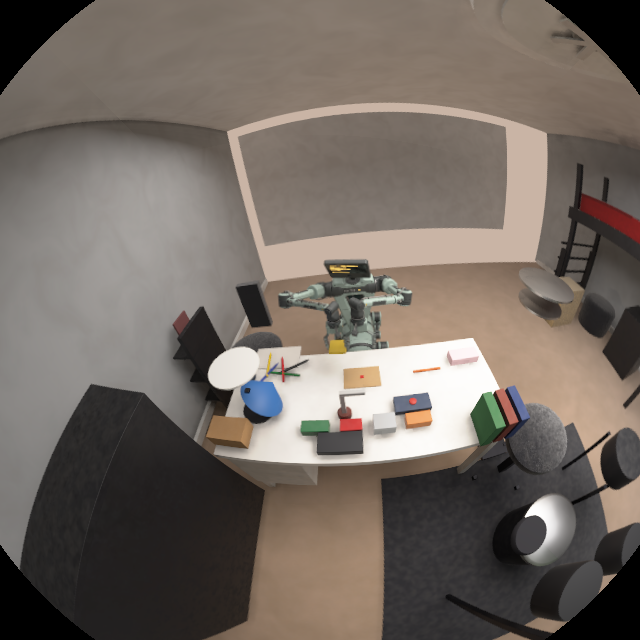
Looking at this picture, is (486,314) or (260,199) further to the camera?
(260,199)

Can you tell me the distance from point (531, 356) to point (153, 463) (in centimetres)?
314.3

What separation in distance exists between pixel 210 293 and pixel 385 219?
15.158 feet

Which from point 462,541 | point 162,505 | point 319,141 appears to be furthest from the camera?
point 319,141

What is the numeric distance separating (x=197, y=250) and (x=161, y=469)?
209.8 cm

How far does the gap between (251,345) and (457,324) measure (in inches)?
89.00

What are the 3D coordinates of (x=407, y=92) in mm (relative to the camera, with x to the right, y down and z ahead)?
(1046, -2720, 1734)

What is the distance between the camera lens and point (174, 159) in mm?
1611

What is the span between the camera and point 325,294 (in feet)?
5.115

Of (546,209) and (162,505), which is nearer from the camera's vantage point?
(162,505)

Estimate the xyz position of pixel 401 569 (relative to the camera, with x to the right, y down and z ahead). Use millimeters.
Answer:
(496, 1518, 785)

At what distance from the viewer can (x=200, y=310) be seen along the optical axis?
1719mm

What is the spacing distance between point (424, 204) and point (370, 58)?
15.202ft

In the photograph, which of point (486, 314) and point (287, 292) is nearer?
point (287, 292)

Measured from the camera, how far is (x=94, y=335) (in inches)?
37.42

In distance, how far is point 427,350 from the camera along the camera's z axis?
1.296 metres

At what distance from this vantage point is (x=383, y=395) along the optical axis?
1119 mm

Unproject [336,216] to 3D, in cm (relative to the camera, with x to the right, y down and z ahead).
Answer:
(40.2, -252.0, 535.6)

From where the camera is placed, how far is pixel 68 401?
68.7 cm

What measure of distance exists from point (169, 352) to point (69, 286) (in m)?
1.006

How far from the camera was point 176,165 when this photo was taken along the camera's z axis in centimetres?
165.9

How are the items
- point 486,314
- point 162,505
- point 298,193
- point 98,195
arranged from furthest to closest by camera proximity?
point 298,193 > point 486,314 > point 98,195 > point 162,505

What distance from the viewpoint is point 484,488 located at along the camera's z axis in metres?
1.059
